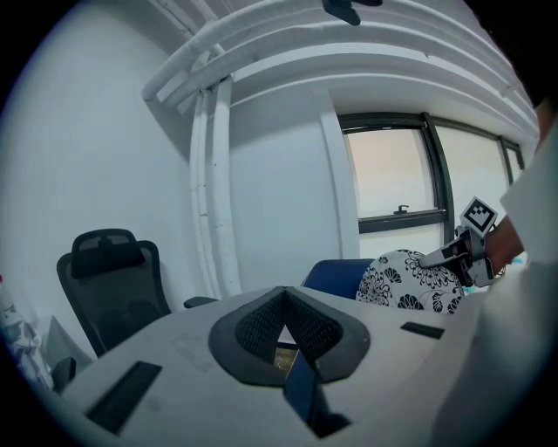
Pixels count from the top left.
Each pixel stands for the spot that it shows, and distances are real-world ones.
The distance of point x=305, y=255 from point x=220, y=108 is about 0.946 metres.
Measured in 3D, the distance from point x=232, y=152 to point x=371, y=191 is 1.032 metres.
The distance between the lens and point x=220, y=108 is 0.552 metres.
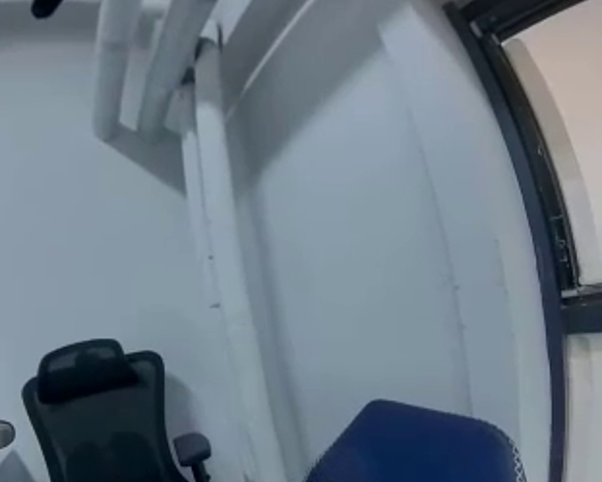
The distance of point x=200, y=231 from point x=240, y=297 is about 0.294 metres.
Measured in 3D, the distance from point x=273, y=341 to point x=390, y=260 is 0.564 metres.
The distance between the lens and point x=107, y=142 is 1.210 metres.
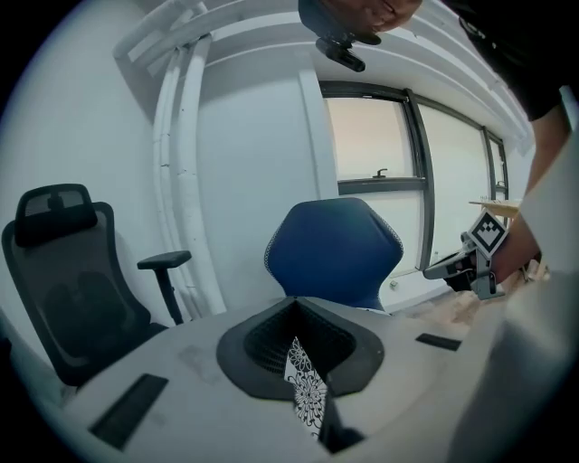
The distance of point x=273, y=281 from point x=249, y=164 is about 0.639 metres.
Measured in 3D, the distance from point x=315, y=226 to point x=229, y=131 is 0.664 metres.
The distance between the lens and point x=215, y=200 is 0.661 metres.
